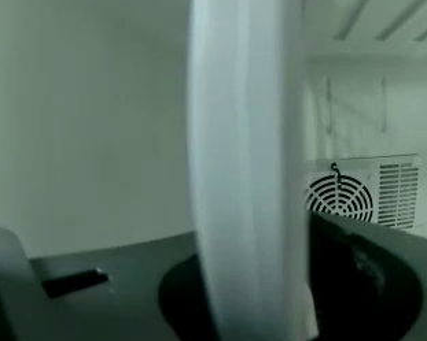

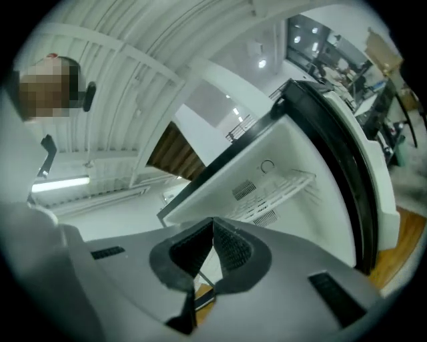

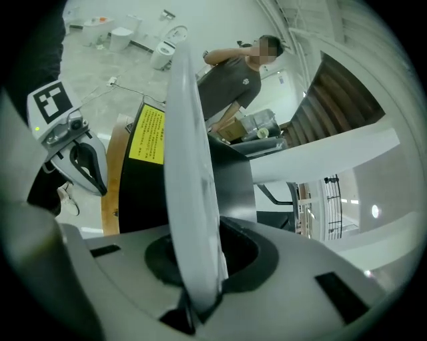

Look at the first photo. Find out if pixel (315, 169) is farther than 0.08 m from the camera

Yes

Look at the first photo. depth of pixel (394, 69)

Roughly 0.13 m.

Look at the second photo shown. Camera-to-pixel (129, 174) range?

Depth: 2.25 m.

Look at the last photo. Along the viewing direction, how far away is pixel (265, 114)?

Close to 1.81 m.

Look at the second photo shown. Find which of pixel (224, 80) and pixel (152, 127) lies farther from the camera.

Pixel (152, 127) lies farther out.

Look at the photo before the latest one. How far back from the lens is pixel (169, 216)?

It's 0.25 m away.

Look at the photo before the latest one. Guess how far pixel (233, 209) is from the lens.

The camera is 0.38 m from pixel (233, 209).

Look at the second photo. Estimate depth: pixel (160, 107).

Approximately 1.44 m.

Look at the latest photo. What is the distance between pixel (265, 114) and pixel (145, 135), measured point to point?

They're about 2.33 m apart.

